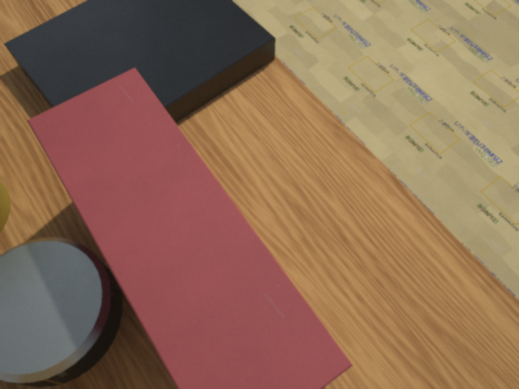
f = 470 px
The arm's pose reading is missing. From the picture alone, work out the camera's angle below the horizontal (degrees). 63 degrees
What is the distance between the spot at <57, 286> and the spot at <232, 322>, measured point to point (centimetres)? 12.4 centimetres
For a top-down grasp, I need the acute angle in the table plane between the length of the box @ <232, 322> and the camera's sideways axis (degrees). 56 degrees
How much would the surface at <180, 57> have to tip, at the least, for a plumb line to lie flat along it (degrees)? 90 degrees
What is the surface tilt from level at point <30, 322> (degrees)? 0 degrees
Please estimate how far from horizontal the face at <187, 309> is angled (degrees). 0 degrees
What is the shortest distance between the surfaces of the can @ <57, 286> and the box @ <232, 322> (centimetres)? 0.8 centimetres
